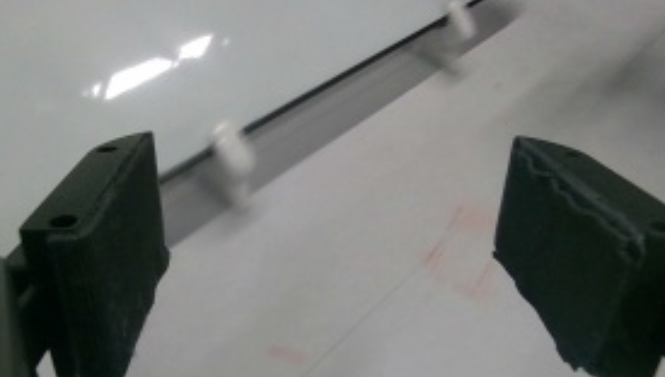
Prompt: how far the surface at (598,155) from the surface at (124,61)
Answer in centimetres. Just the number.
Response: 24.7

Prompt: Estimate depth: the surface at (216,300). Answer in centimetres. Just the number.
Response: 19.6

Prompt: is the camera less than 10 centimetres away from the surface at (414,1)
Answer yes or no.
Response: No.

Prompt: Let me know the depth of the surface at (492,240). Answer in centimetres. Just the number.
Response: 24.1

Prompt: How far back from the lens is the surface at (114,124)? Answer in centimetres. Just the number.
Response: 18.6

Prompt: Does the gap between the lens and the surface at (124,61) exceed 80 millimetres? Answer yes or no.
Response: Yes.

